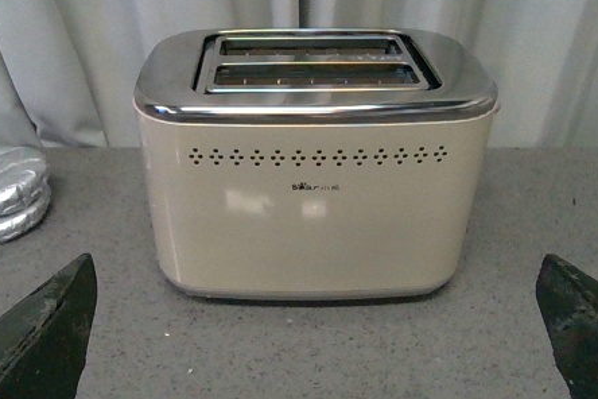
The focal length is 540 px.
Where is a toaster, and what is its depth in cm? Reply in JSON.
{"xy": [313, 155], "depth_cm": 34.8}
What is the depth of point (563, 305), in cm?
9.2
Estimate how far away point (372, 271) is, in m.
0.404
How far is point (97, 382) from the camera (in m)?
0.375
